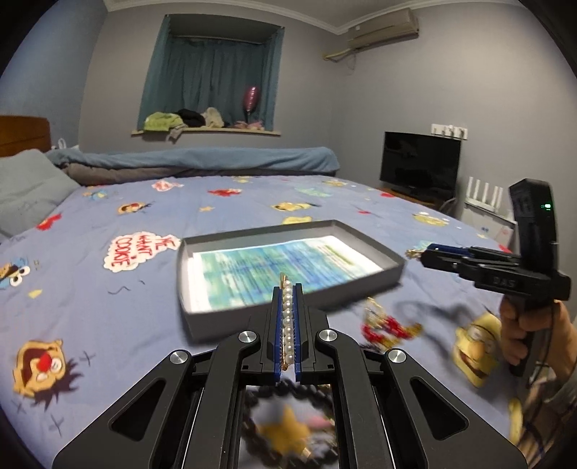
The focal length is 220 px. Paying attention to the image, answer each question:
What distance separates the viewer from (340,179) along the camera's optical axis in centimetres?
122.6

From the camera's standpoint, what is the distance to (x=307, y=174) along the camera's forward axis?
1.31 m

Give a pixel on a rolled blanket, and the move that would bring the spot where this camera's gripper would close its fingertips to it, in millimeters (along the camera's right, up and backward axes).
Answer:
[202,164], offset (-456, 426, -939)

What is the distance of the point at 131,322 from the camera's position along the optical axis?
19.0 centimetres

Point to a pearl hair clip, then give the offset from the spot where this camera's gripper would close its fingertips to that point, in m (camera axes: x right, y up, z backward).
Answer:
(287,324), offset (0.000, -0.004, 0.036)

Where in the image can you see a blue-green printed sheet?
[281, 267]

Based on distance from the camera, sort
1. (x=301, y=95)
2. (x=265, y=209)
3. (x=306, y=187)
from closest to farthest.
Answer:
(x=265, y=209)
(x=306, y=187)
(x=301, y=95)

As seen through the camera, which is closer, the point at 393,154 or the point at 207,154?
the point at 207,154

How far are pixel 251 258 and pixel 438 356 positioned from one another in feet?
0.97

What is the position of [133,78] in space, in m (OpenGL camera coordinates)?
(-1.537, 1.588, -1.348)

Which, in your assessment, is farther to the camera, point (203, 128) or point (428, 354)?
point (203, 128)

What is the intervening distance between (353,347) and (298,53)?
9.647 ft

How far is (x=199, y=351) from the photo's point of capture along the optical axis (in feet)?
0.59

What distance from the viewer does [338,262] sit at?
0.35 metres

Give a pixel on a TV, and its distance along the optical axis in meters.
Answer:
(420,164), 1.384 meters

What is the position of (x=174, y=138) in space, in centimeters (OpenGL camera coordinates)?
(-113.8, 99.8, -185.0)

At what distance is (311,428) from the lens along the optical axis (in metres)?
0.12

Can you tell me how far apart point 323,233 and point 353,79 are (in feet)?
8.31

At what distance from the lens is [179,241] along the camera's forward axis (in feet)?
1.28

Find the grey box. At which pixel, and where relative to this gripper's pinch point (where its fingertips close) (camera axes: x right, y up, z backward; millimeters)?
[391, 260], offset (159, 1, -189)

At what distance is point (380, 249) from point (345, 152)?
231.5cm

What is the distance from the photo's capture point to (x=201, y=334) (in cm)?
18.5
